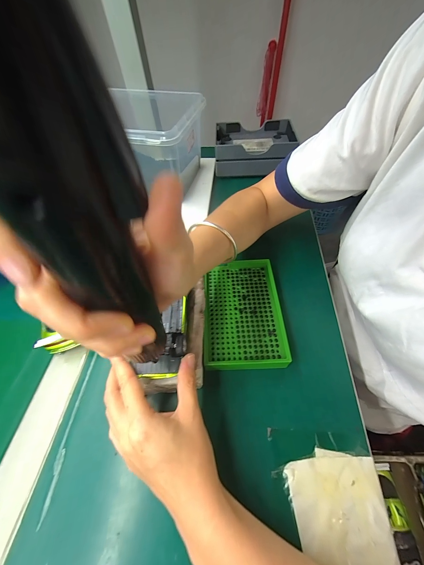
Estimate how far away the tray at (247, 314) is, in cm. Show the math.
Edges: (247, 260), (247, 369)
Real size ≈ 13.2 cm
Size in the image = 369 - 260 = 109 px
Focal length ≈ 220 px
Distance from the camera = focal length · real size / size in the image = 220 · 13.2 / 109 = 26.6 cm
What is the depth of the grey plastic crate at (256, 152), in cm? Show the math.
Edges: (215, 145), (298, 145)
Real size ≈ 17.0 cm
Size in the image = 298 - 215 = 83 px
Distance from the camera = focal length · real size / size in the image = 220 · 17.0 / 83 = 45.1 cm
